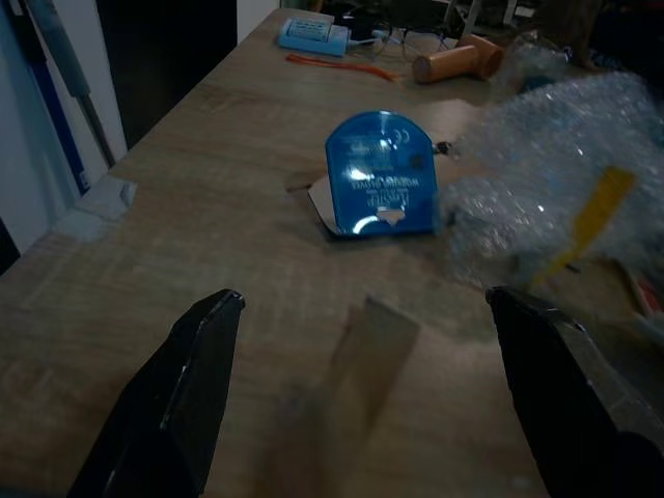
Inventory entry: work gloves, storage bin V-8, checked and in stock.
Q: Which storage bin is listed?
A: The listed storage bin is V-8.
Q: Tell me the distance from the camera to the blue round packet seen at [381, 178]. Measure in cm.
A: approximately 26.3cm
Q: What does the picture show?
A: A gripper's two dark fingers reach over a wooden surface holding a blue tag, bubble wrap and other clutter.
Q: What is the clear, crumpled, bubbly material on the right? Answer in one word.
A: Bubblewrap
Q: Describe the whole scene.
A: A dim, wood-patterned tabletop is seen from between two black gripper fingers. A shiny blue card with a rounded top sits near the middle, with crumpled bubble wrap to its right. Farther back are an orange cylindrical object, an orange strip and a light blue and white item.
